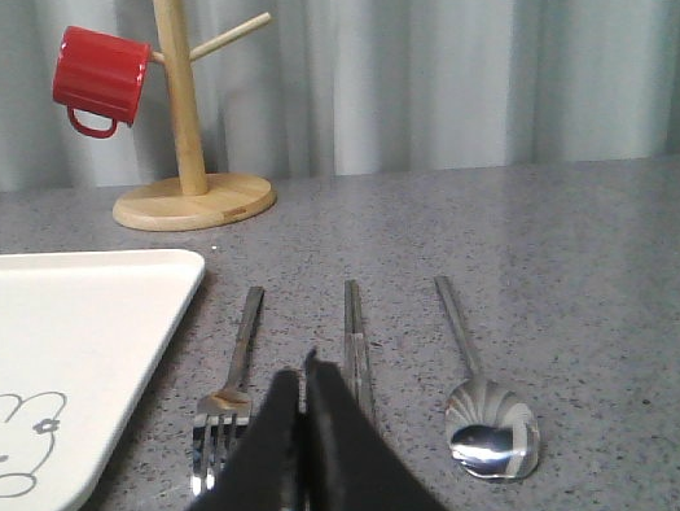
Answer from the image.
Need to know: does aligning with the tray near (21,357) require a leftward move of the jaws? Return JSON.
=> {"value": true}
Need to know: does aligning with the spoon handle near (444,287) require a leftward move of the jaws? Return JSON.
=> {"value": false}
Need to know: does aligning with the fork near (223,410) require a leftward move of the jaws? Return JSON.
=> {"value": true}
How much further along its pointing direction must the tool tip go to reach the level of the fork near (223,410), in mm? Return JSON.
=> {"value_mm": 125}
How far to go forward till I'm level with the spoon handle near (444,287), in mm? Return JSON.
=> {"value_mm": 262}
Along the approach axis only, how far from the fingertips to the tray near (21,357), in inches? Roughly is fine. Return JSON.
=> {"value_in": 8}
